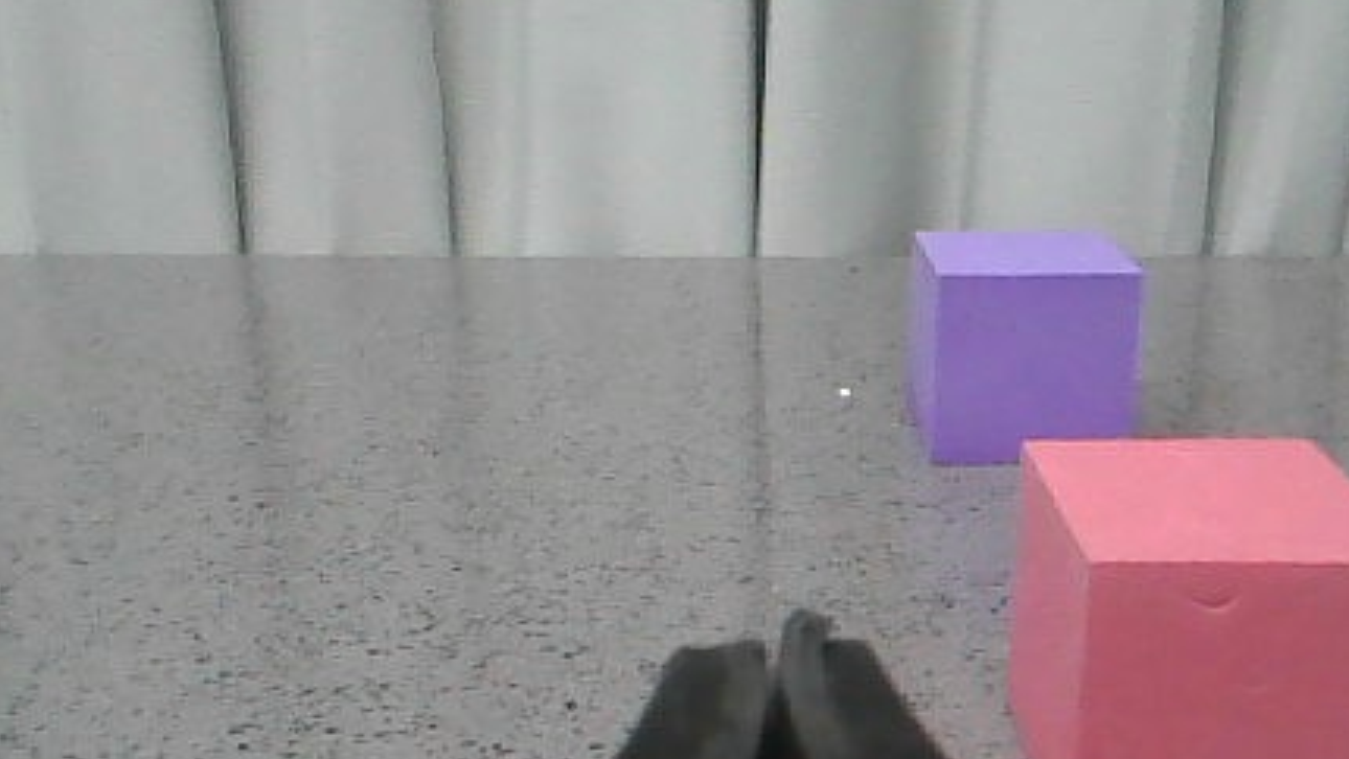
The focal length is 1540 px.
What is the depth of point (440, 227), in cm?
70.2
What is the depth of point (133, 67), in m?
0.663
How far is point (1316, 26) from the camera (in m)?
0.689
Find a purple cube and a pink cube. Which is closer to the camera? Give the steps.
Purple cube: at (1027, 318), depth ~ 45.9 cm
Pink cube: at (1221, 600), depth ~ 27.0 cm
Comparison: 27.0 < 45.9
Closer to the camera: pink cube
